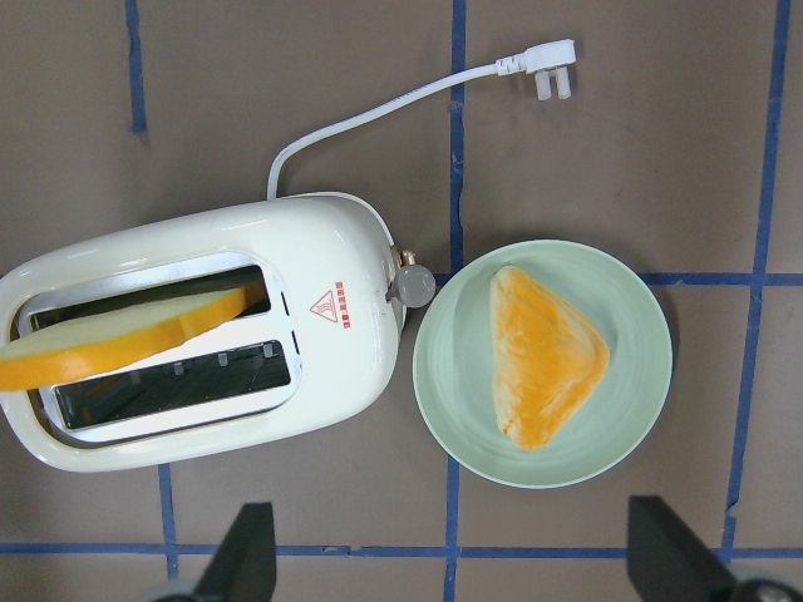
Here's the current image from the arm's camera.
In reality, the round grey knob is 23mm wide.
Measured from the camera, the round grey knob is 318mm away.
